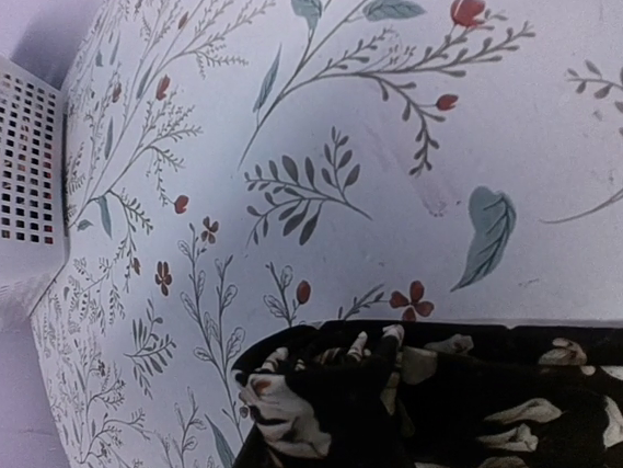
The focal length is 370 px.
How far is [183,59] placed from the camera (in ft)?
0.585

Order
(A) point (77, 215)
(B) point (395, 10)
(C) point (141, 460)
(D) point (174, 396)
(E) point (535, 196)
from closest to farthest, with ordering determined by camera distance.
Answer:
(E) point (535, 196) < (B) point (395, 10) < (D) point (174, 396) < (C) point (141, 460) < (A) point (77, 215)

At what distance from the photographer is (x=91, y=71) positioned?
282mm

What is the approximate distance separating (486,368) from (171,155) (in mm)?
167

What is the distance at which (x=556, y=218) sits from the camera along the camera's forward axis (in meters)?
0.078

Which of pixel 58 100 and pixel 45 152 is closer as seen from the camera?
pixel 45 152

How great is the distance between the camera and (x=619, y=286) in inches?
2.66

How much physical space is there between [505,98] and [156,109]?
180 millimetres

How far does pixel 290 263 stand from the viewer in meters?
0.128

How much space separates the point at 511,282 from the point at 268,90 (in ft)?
0.359

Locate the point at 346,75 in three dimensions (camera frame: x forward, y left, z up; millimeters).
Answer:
(116, -11, 53)

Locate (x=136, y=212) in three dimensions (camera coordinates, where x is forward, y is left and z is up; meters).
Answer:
(0.200, 0.102, 0.012)

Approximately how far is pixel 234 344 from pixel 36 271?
0.224 m

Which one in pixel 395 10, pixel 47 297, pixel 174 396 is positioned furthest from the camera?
pixel 47 297

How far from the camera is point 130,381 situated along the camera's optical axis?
8.17 inches

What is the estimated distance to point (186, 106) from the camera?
6.78 inches

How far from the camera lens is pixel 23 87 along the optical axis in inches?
10.50

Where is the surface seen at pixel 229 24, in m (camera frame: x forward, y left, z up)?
(0.156, 0.040, 0.099)

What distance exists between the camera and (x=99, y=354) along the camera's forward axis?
0.241 meters

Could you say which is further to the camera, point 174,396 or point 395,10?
point 174,396

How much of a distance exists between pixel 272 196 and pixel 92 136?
8.46 inches

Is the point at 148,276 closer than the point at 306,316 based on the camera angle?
No

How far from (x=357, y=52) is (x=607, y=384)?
0.120 meters
